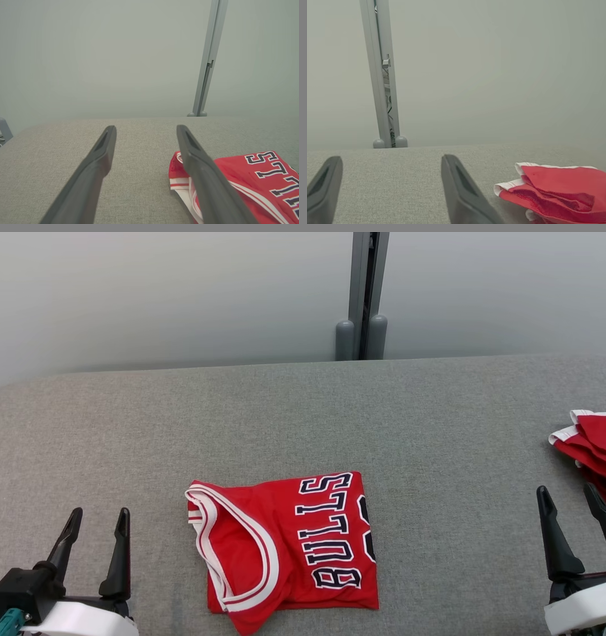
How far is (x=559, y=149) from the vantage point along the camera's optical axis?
1.646 feet

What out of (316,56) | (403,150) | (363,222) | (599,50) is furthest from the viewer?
(599,50)

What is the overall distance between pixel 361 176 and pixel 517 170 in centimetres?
23.1

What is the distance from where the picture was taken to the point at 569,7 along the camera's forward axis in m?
0.72

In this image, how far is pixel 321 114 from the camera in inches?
27.76

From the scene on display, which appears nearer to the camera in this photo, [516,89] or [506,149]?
[506,149]

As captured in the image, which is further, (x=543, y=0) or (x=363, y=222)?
(x=543, y=0)

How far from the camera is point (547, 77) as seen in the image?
782mm

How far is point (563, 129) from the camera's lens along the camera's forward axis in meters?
0.85

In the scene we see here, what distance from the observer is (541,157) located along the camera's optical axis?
463 millimetres

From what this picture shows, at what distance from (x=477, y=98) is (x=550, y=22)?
255 mm

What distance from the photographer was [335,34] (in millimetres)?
642

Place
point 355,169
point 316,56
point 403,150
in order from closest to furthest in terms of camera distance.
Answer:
1. point 355,169
2. point 403,150
3. point 316,56

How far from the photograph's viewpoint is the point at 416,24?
67.8cm

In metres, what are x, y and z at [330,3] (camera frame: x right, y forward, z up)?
(-0.325, 0.616, 0.289)

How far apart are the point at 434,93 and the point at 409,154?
325 mm

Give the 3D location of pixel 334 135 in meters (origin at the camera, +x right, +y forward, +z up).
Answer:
(-0.394, 0.736, -0.073)

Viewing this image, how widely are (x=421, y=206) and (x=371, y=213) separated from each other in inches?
2.60

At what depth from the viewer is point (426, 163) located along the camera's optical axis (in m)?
0.42

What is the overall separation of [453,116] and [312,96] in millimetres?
438

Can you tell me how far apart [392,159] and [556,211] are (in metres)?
0.27

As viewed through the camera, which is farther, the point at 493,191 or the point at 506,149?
the point at 506,149

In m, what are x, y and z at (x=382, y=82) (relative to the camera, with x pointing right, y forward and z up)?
(-0.218, 0.713, 0.092)
